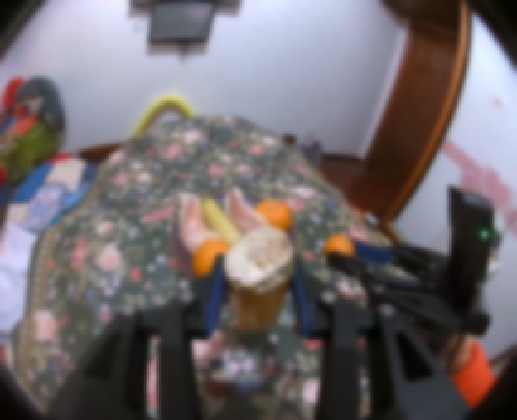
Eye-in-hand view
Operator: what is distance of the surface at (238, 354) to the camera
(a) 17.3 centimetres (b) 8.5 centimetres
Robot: a
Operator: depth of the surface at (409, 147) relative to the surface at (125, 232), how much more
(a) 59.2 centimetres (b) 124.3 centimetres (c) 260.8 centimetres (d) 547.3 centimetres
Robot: b
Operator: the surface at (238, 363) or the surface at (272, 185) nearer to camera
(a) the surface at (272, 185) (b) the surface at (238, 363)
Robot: b
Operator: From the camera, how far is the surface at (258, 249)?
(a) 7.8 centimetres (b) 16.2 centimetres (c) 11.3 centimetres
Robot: c
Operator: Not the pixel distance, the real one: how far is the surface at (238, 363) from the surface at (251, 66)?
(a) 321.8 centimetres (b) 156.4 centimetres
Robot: b
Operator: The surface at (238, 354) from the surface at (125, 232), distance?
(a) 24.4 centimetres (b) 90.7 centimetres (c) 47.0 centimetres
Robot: a
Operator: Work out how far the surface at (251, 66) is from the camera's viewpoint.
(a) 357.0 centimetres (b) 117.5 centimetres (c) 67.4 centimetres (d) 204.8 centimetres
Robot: b
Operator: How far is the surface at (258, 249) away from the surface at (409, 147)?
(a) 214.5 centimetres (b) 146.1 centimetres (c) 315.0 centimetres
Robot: a
